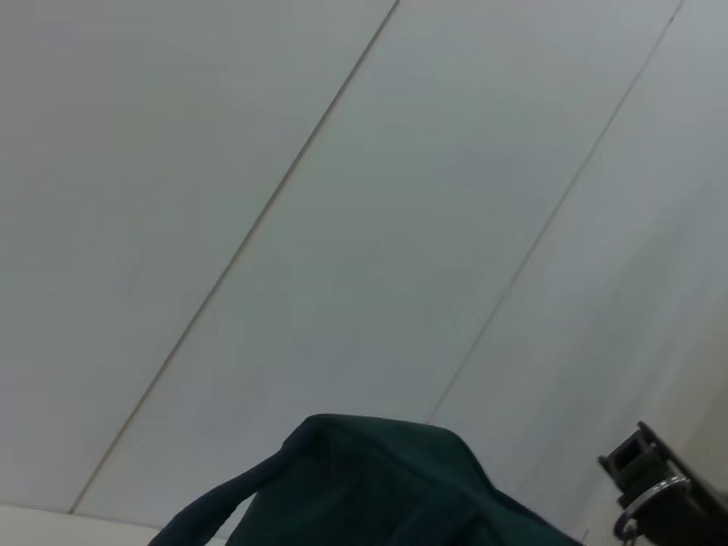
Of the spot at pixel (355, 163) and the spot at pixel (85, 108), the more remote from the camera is the spot at pixel (355, 163).
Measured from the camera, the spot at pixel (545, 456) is 1.086 metres away.
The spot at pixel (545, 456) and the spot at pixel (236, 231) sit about 0.757 metres from each other.
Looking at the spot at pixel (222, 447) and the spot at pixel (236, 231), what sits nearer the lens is the spot at pixel (236, 231).
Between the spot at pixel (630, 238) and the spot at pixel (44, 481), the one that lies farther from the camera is the spot at pixel (630, 238).
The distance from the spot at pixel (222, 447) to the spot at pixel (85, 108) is 0.312 metres.
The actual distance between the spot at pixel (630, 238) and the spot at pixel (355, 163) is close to 0.557 metres.
